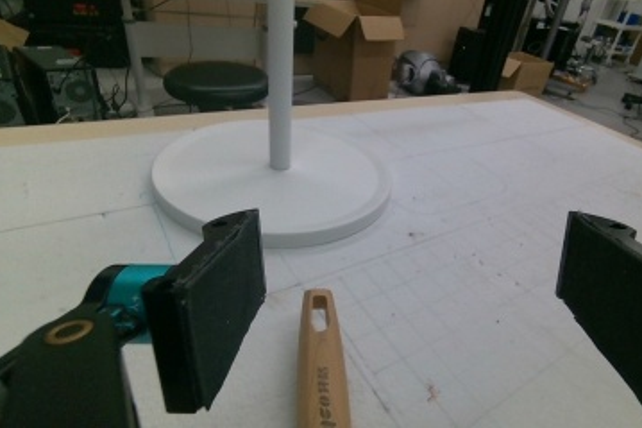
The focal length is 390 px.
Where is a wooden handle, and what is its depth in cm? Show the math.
Location: (322, 375)
Edges: (299, 358), (344, 358)
Span in pixels = 344 - 299 = 45 px
Physical span ≈ 2.2 cm
Depth = focal length · physical span / span in pixels = 390 · 2.2 / 45 = 19.1 cm
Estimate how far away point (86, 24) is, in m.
2.245
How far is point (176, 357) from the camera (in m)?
0.066
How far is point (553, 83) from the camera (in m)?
3.636
